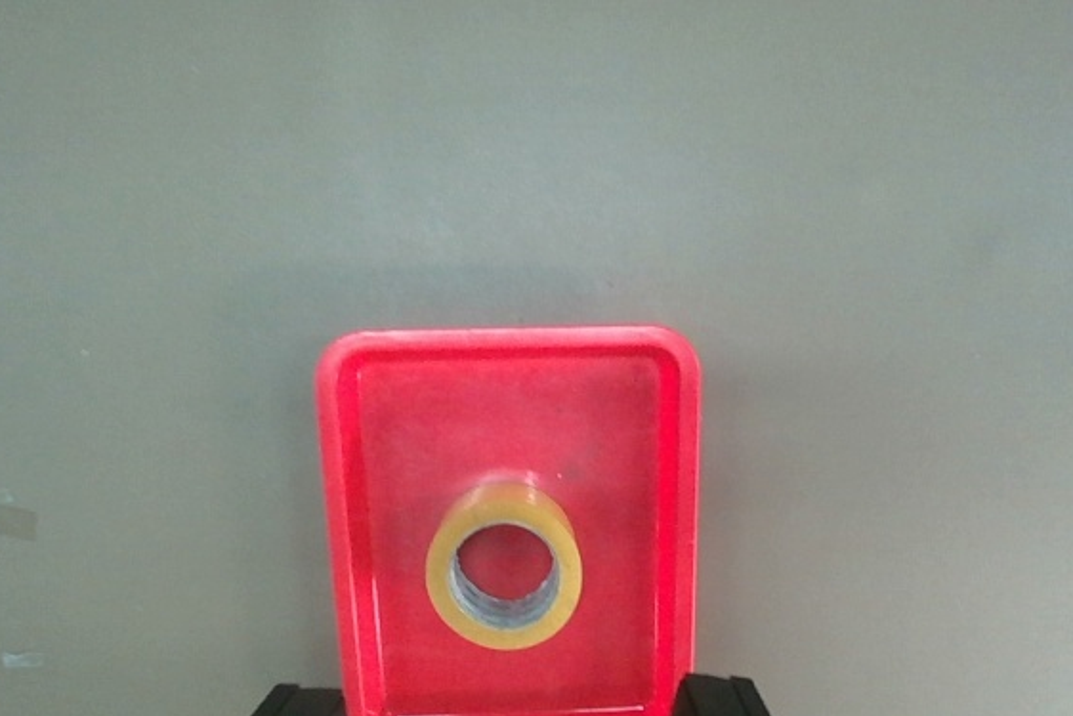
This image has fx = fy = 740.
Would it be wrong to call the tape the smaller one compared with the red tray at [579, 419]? No
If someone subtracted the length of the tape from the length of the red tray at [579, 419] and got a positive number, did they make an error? No
